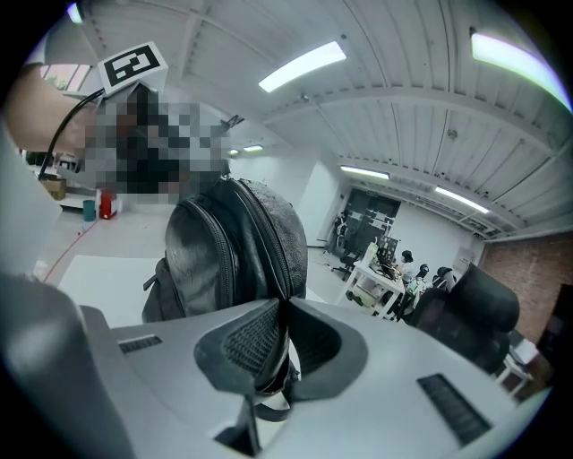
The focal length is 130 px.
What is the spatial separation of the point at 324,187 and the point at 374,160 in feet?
4.97

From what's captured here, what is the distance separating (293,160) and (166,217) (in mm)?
3437

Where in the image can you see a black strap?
(273, 415)

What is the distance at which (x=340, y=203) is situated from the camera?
4622 mm

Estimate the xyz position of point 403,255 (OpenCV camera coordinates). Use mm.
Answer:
(2349, 445, 2177)

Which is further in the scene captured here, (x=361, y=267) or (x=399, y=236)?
(x=399, y=236)

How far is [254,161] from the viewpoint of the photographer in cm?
491.8

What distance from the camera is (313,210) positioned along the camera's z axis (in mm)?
3761

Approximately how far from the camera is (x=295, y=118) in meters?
2.40

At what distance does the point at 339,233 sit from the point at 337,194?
131.1cm

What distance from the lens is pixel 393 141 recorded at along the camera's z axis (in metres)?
1.77

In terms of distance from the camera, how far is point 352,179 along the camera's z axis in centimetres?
429.5

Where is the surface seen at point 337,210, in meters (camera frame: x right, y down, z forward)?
(1.841, -0.834, 4.615)

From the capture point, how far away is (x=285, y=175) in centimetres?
374.0

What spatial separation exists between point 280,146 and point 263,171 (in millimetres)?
1034

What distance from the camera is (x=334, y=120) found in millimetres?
2039

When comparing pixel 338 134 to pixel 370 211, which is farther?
pixel 370 211

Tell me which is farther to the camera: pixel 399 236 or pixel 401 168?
pixel 399 236
